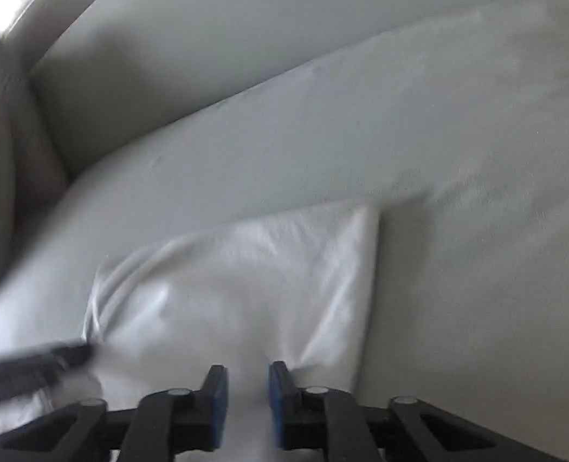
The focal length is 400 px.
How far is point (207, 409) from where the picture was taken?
0.297ft

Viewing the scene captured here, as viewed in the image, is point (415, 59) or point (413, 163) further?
point (415, 59)

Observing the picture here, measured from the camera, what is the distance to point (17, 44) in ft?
2.49

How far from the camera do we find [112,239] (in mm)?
377

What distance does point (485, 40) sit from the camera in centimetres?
28.6

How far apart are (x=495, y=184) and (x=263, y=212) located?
15.0 cm

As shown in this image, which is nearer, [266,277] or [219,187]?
[266,277]

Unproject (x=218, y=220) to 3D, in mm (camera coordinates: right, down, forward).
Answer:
(-49, -8, 295)

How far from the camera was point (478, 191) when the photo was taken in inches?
7.21

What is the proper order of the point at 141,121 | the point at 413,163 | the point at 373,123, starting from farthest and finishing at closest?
the point at 141,121
the point at 373,123
the point at 413,163

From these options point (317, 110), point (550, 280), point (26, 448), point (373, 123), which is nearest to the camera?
point (26, 448)

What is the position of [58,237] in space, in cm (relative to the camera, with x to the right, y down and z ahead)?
(-31.8, 0.2, 50.7)

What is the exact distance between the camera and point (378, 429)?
0.270 ft

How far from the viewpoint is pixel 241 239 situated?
0.21 metres

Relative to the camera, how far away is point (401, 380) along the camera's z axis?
5.35 inches

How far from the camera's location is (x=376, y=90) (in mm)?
310

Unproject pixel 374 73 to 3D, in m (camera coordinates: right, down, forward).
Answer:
(0.081, -0.140, 0.334)

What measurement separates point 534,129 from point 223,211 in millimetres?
221

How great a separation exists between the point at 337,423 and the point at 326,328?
7.7cm

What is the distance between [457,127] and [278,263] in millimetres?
144

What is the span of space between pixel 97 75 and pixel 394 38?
51.7cm

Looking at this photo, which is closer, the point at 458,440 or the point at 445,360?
the point at 458,440

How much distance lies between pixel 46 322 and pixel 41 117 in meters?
0.57
